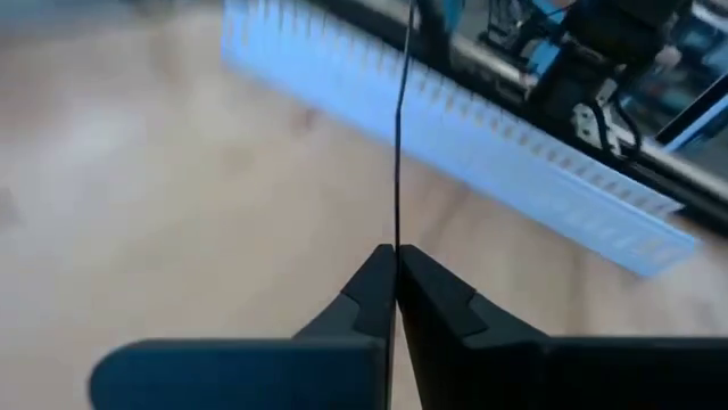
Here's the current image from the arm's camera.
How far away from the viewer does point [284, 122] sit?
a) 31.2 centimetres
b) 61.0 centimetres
a) 31.2 centimetres
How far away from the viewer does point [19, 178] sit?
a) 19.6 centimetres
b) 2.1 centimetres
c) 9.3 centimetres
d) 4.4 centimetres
a) 19.6 centimetres
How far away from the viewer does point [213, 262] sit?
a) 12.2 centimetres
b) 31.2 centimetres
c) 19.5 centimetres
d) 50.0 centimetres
c) 19.5 centimetres
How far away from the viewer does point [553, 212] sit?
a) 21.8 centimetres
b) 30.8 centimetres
b) 30.8 centimetres
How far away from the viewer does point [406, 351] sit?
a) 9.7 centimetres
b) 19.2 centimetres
b) 19.2 centimetres
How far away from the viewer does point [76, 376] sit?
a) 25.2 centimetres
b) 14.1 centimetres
b) 14.1 centimetres
